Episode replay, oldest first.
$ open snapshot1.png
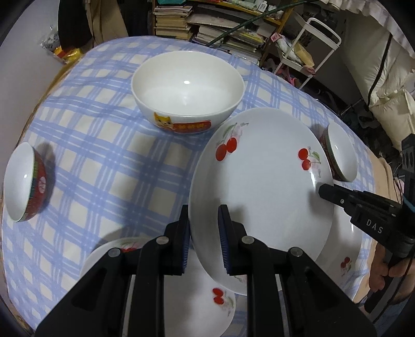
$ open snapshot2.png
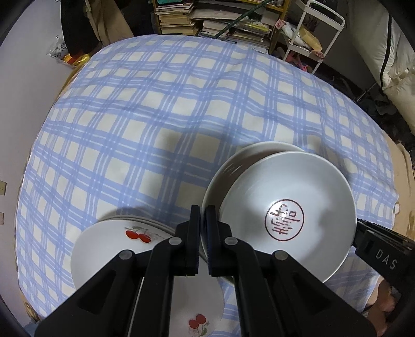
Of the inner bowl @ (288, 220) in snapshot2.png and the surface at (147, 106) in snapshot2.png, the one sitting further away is the surface at (147, 106) in snapshot2.png.
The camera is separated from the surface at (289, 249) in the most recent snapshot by 128 millimetres.
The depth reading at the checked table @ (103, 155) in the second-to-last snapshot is 169 millimetres.
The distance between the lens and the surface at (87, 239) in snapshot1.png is 142 millimetres.
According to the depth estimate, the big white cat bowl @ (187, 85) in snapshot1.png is 209 millimetres from the camera.
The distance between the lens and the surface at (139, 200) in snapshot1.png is 169 millimetres.
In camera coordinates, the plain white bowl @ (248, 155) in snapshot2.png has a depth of 133 millimetres.
